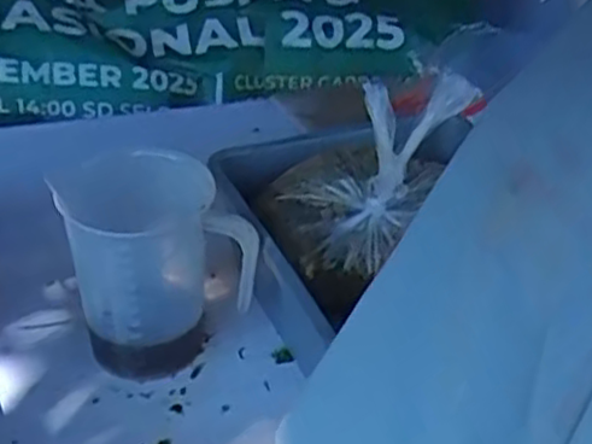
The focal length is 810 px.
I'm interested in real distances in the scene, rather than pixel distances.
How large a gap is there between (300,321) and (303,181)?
0.130m

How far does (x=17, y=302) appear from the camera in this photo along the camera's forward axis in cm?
71.9

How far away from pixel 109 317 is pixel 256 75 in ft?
2.362

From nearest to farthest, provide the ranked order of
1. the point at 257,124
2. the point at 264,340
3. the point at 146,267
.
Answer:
1. the point at 146,267
2. the point at 264,340
3. the point at 257,124

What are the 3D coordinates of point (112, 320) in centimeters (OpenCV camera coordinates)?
(-13.7, 7.4, 61.0)

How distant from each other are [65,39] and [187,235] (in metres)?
0.664

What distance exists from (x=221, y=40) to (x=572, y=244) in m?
1.072

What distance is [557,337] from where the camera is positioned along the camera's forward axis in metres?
0.239

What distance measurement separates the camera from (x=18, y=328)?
69.1cm

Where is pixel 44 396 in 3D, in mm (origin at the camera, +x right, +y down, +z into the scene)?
(-196, 136, 634)

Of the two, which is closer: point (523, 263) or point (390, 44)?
point (523, 263)

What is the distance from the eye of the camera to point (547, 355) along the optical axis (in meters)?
0.242

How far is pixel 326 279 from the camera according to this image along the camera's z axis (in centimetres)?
67.9

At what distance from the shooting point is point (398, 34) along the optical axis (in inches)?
51.66

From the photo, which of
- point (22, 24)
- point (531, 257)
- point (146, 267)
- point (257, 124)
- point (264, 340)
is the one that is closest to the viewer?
point (531, 257)

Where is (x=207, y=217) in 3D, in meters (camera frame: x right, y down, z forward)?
(-0.064, -0.003, 0.590)

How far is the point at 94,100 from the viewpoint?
3.741ft

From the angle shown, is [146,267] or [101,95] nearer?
[146,267]

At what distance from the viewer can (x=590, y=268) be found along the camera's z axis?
22.6 centimetres

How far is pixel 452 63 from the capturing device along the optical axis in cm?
78.4

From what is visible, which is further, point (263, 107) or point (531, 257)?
point (263, 107)

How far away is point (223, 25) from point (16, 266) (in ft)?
2.032

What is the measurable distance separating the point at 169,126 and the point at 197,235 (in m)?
0.433
